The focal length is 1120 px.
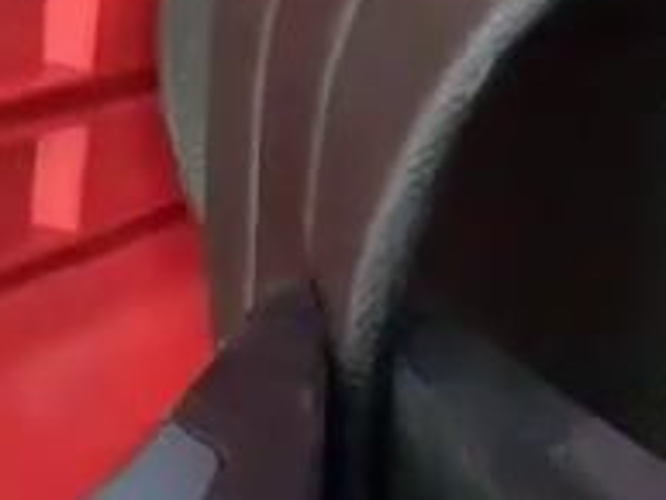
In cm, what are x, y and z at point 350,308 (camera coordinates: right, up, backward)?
(0.1, -0.5, -9.5)

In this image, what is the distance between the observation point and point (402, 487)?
87mm

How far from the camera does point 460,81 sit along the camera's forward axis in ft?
0.292

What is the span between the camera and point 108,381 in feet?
0.719

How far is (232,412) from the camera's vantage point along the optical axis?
0.077m

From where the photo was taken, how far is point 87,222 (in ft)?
0.670

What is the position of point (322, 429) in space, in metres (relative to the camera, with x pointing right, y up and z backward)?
(-0.001, -0.012, -0.078)

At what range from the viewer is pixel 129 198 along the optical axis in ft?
0.694

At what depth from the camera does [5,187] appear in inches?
7.29

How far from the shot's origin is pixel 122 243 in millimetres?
213

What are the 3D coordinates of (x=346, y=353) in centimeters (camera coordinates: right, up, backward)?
(0.1, -0.8, -9.2)

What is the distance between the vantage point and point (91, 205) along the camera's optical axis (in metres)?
0.203
